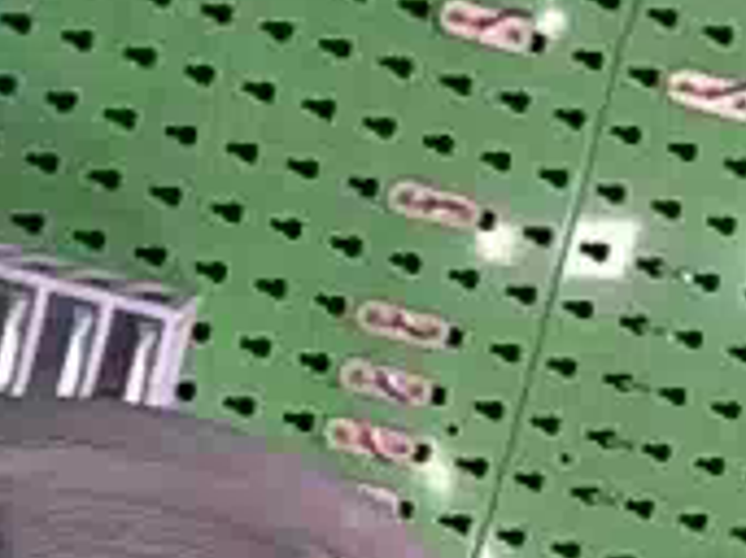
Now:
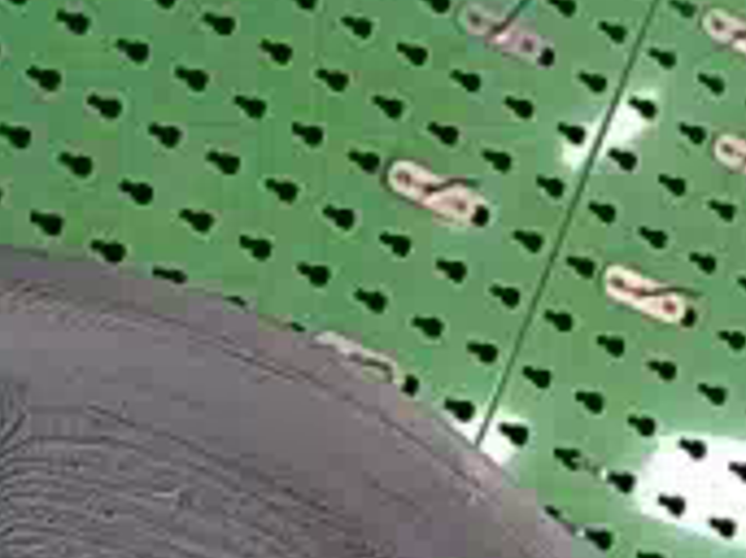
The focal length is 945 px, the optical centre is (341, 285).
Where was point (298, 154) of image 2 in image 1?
[349, 10]
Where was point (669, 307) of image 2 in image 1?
[741, 104]
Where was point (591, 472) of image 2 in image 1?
[674, 277]
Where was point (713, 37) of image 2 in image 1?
out of view
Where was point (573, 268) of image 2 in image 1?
[636, 79]
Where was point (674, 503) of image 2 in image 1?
out of view
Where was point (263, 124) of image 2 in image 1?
out of view
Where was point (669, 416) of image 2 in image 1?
out of view
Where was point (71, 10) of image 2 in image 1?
out of view
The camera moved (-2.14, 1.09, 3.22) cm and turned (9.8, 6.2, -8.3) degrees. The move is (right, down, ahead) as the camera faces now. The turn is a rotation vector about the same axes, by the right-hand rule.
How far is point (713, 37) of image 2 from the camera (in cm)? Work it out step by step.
In image 1: out of view, so can't triangulate
Depth by eye ≈ 80.7 cm
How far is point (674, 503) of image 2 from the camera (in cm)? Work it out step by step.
In image 1: out of view, so can't triangulate
Depth by eye ≈ 77.3 cm
